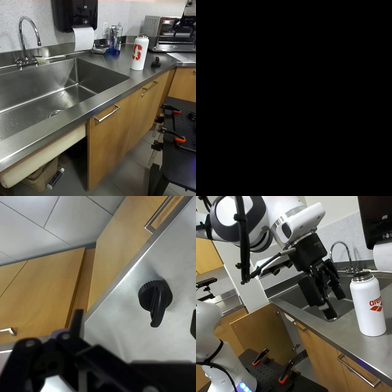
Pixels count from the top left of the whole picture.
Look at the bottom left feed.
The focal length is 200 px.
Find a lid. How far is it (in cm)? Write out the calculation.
Position in the image: (155, 300)
Opposite edges: (147, 282), (164, 313)
Apparent size = sqrt((164 - 147)**2 + (313 - 282)**2) = 35 px
Real size ~ 7.3 cm
Distance = focal length * real size / apparent size = 200 * 7.3 / 35 = 41.7 cm
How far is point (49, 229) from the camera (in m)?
1.285
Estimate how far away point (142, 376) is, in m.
0.076
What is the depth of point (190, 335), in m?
0.503
